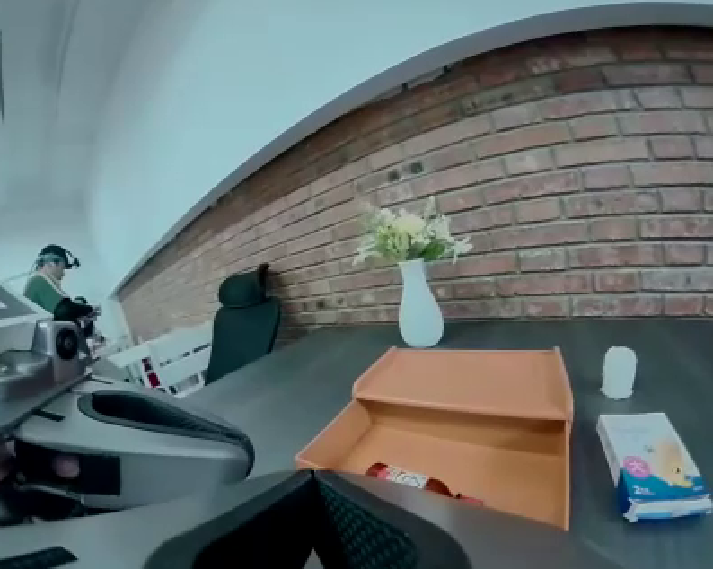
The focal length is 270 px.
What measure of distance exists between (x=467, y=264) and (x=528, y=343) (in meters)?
0.264

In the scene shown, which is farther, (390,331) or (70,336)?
(390,331)

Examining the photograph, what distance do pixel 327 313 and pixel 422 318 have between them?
1.484 ft

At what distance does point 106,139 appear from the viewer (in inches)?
63.88

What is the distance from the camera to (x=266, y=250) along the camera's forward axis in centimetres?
107.2

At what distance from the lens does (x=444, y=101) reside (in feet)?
2.129

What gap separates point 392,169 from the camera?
76.0 centimetres

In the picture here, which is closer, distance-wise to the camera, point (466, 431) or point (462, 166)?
point (466, 431)

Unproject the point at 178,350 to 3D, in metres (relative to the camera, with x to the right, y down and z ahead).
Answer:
(-0.811, 0.281, 1.059)

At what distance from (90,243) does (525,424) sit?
4.298 metres

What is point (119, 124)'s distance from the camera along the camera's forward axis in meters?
1.425

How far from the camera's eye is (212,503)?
0.187 feet

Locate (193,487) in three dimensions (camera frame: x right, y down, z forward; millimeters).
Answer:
(-64, 78, 76)

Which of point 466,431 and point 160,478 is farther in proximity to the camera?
point 466,431

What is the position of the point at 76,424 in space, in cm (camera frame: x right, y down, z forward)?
(-10.7, 4.9, 6.3)

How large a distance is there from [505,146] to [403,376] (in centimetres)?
60.0

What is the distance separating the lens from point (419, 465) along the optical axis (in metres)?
0.247

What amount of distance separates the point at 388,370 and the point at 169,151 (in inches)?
56.90

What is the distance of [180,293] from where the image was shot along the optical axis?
5.222 feet

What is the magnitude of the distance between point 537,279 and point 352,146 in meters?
0.619

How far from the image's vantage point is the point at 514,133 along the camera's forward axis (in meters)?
0.586

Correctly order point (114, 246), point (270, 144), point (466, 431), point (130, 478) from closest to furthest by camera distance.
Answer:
point (130, 478) → point (466, 431) → point (270, 144) → point (114, 246)

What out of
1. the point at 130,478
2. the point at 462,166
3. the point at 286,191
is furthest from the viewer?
the point at 286,191
